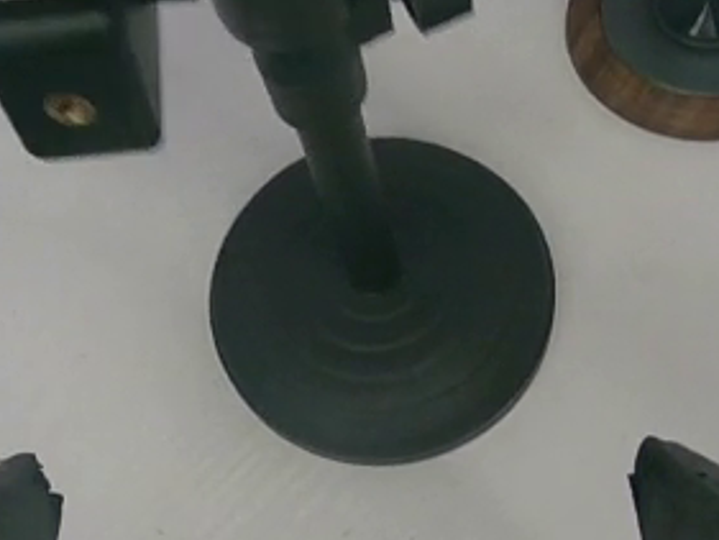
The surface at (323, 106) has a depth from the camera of 22 cm.
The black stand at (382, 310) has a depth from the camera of 32 cm.
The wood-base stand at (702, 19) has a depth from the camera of 35 cm.
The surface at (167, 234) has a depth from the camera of 35 cm.
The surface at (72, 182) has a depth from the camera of 37 cm.
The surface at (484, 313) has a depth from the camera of 31 cm.
